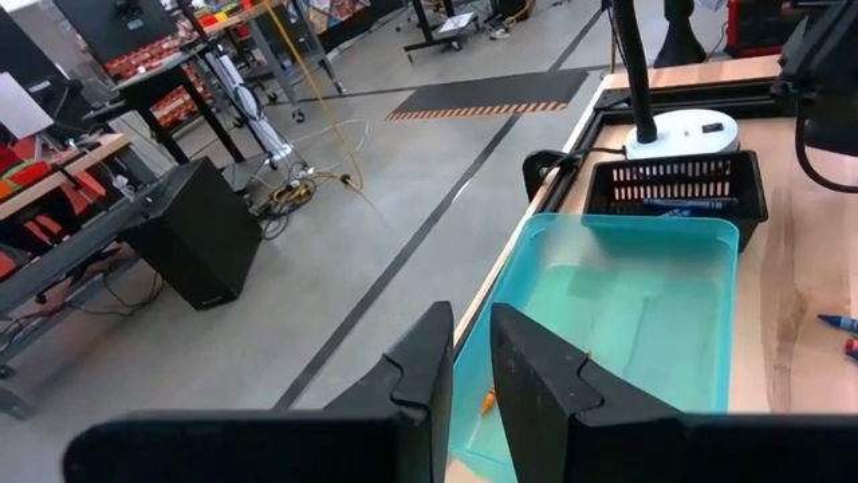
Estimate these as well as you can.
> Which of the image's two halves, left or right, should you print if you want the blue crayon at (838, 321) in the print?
right
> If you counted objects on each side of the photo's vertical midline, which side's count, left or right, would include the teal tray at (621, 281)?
right
